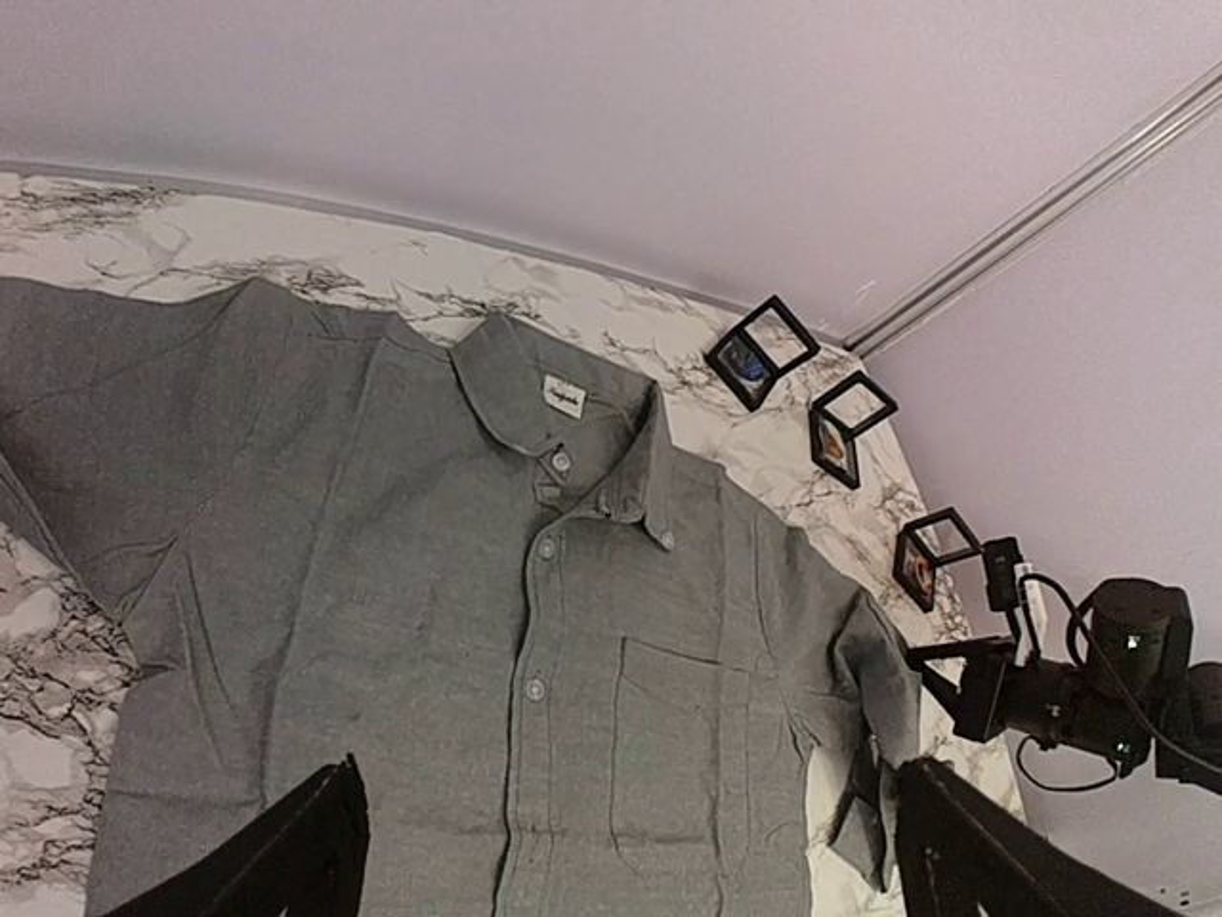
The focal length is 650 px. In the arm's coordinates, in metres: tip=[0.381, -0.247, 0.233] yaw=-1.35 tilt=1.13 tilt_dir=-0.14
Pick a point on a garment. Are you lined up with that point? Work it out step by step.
Garment: at (384, 545)
Spot straight below the gripper: (335, 812)
Offset right in the image ≈ 0.006 m
Offset up in the image ≈ 0.141 m
Image right, in the arm's axes = (cos(yaw), sin(yaw)) = (cos(-1.35), sin(-1.35)) = (0.219, -0.976)
Image up, in the arm's axes = (-sin(yaw), cos(yaw)) = (0.976, 0.219)
Move = offset right × image right + offset up × image up = 0.006 × (0.219, -0.976) + 0.141 × (0.976, 0.219) = (0.139, 0.025) m
Target = tip + move = (0.381, -0.247) + (0.139, 0.025) = (0.520, -0.222) m
Length of the move = √(0.139² + 0.025²) = 0.141 m
Lined up (within 0.02 m)? 0.141 ≥ 0.02, so no
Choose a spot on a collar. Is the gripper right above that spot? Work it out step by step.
Collar: at (499, 358)
Spot straight below the gripper: (335, 812)
Offset right in the image ≈ 0.050 m
Offset up in the image ≈ 0.281 m
Image right, in the arm's axes = (cos(yaw), sin(yaw)) = (cos(-1.35), sin(-1.35)) = (0.219, -0.976)
Image up, in the arm's axes = (-sin(yaw), cos(yaw)) = (0.976, 0.219)
Move = offset right × image right + offset up × image up = 0.050 × (0.219, -0.976) + 0.281 × (0.976, 0.219) = (0.285, 0.013) m
Target = tip + move = (0.381, -0.247) + (0.285, 0.013) = (0.666, -0.234) m
Length of the move = √(0.285² + 0.013²) = 0.285 m
Lined up (within 0.02 m)? 0.285 ≥ 0.02, so no
